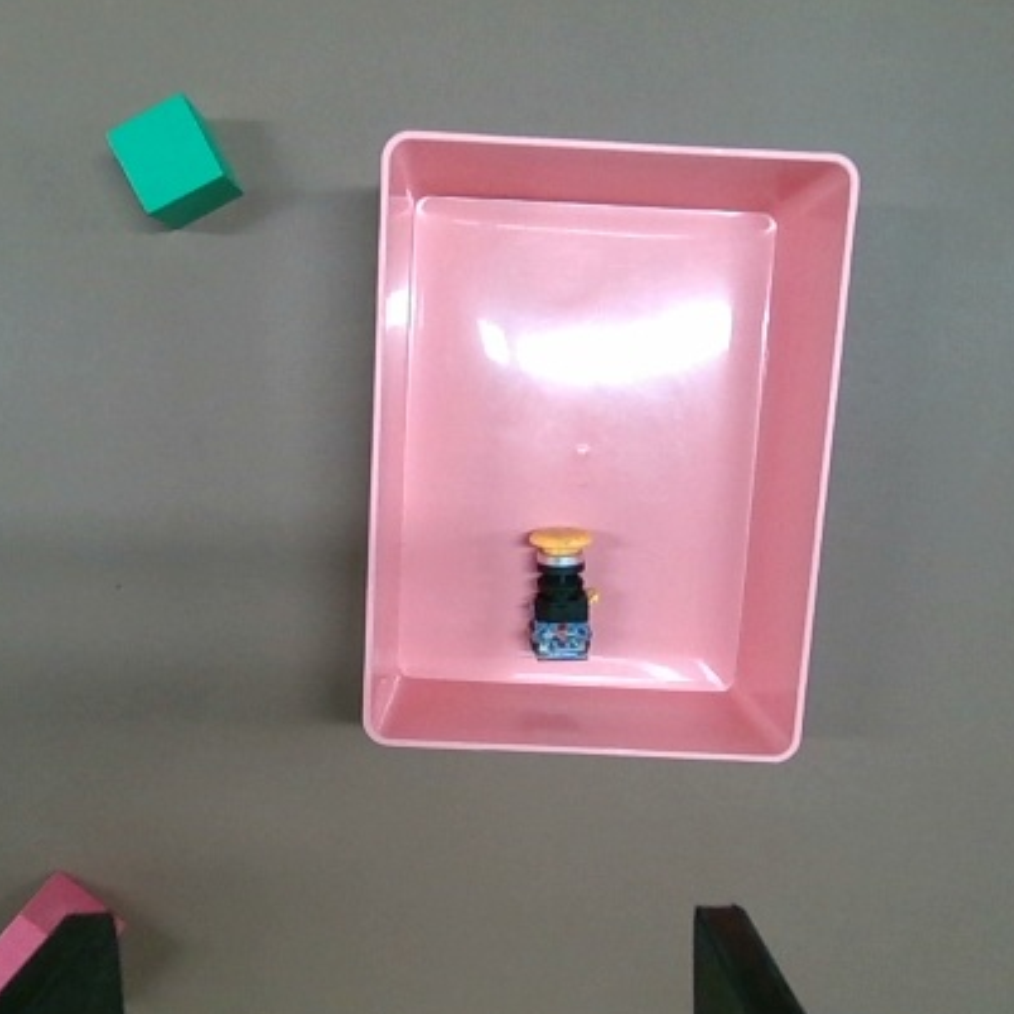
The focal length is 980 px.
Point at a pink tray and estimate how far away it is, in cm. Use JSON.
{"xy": [609, 321], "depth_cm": 59.4}
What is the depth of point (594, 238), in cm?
58.6
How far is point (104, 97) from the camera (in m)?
0.57
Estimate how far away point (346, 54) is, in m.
0.57
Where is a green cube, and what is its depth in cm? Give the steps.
Pixel: (177, 172)
Endpoints: (131, 186), (213, 142)
Span in pixels = √((213 - 131)² + (186 - 142)²) = 93 px
True span ≈ 5.1 cm
Distance from the camera = focal length × true span / span in pixels = 980 × 5.1 / 93 = 53.7 cm
